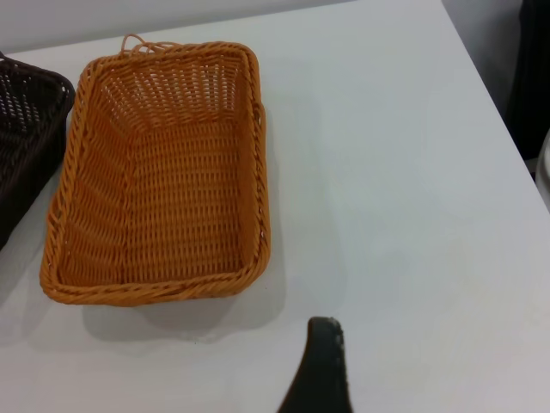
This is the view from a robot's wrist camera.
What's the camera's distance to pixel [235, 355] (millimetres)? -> ~484 millimetres
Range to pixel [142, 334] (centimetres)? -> ~50.4 centimetres
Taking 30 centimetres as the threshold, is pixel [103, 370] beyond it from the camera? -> yes
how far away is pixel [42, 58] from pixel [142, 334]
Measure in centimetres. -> ~47.8 centimetres
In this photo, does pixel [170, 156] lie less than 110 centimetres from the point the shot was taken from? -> yes
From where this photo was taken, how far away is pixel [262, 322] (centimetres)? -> ~49.9 centimetres
